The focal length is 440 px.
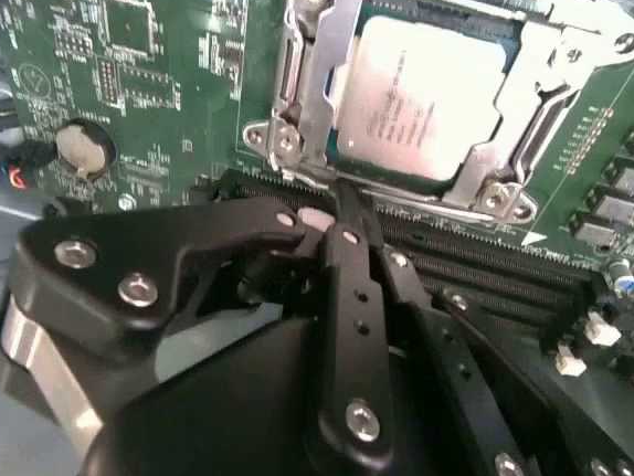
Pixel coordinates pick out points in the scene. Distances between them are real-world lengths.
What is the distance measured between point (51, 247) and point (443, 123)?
4.12 inches

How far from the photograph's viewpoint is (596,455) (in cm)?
8.1

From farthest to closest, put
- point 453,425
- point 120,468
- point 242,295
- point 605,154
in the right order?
point 605,154
point 242,295
point 453,425
point 120,468

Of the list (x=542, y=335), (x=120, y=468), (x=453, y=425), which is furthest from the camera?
(x=542, y=335)

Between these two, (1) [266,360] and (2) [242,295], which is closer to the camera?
(1) [266,360]

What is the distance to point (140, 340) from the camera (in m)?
0.067

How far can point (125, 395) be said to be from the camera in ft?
0.211

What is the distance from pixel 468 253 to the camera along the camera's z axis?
16.3 cm

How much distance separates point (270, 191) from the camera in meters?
0.162

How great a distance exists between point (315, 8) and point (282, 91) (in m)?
0.026

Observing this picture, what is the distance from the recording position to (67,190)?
0.622 ft

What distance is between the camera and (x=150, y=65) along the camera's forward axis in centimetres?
14.4

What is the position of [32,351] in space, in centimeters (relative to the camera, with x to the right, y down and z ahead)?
(-4.6, 1.9, 7.1)

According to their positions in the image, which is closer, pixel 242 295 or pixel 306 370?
pixel 306 370

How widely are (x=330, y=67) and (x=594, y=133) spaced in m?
0.080

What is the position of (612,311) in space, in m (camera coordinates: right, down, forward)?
(0.100, 0.025, 0.147)

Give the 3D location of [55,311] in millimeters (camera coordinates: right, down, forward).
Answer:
(-40, 11, 66)

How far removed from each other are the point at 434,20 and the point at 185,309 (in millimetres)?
96

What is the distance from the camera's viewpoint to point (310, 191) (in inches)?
6.37

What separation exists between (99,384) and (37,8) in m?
0.137

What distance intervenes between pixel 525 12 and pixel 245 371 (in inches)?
4.30

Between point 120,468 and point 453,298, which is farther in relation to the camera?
point 453,298

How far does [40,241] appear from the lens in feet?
0.226
